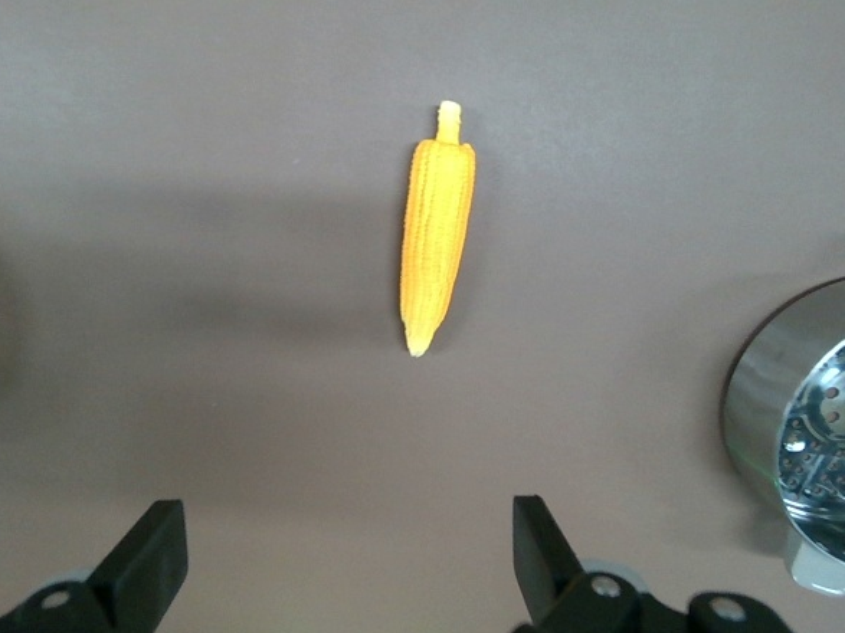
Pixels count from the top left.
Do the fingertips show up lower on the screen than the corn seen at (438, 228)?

yes

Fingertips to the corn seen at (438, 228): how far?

30.0 cm

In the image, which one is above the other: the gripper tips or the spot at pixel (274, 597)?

the gripper tips

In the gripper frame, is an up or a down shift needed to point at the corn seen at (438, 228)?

up

